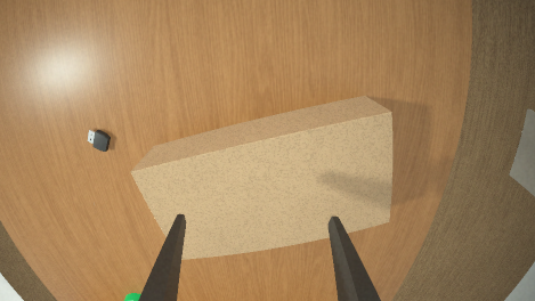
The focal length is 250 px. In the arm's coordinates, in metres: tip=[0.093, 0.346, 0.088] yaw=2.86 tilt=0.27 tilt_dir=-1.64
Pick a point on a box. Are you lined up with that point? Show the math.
Box: pixel (274, 178)
Spot straight below the gripper: (259, 168)
Offset right in the picture ~ 0.012 m
Offset up in the picture ~ -0.008 m
Picture right, in the arm's axes = (cos(yaw), sin(yaw)) = (cos(2.86), sin(2.86)) = (-0.961, 0.278)
Picture up, in the arm's axes = (-sin(yaw), cos(yaw)) = (-0.278, -0.961)
Move = offset right * picture right + offset up * picture up = 0.012 * (-0.961, 0.278) + (-0.008) * (-0.278, -0.961) = (-0.009, 0.011) m
Goal = tip + move = (0.093, 0.346) + (-0.009, 0.011) = (0.084, 0.357) m
Distance to move = sqrt((-0.009)**2 + 0.011**2) = 0.014 m
Lined up (within 0.02 m)? 0.014 < 0.02, so yes
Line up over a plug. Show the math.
Plug: pixel (99, 139)
Spot straight below the gripper: (259, 168)
Offset right in the picture ~ -0.166 m
Offset up in the picture ~ -0.001 m
Picture right, in the arm's axes = (cos(yaw), sin(yaw)) = (cos(2.86), sin(2.86)) = (-0.961, 0.278)
Picture up, in the arm's axes = (-sin(yaw), cos(yaw)) = (-0.278, -0.961)
Move = offset right * picture right + offset up * picture up = -0.166 * (-0.961, 0.278) + (-0.001) * (-0.278, -0.961) = (0.160, -0.045) m
Goal = tip + move = (0.093, 0.346) + (0.160, -0.045) = (0.253, 0.301) m
Distance to move = sqrt(0.160**2 + (-0.045)**2) = 0.166 m
Lined up to begin with (within 0.02 m)? 0.166 >= 0.02, so no
